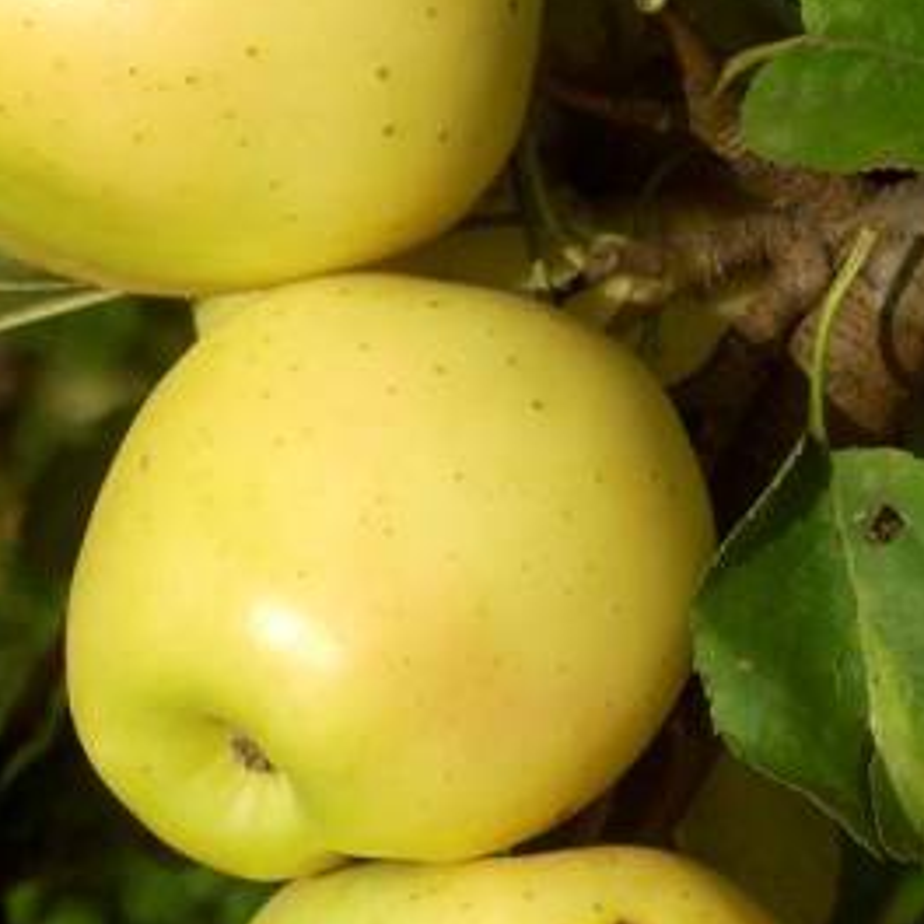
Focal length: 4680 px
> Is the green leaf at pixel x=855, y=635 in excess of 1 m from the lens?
No.
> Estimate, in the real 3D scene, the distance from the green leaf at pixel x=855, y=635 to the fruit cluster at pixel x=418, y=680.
Around 0.047 m.
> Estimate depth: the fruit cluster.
Around 0.476 m.
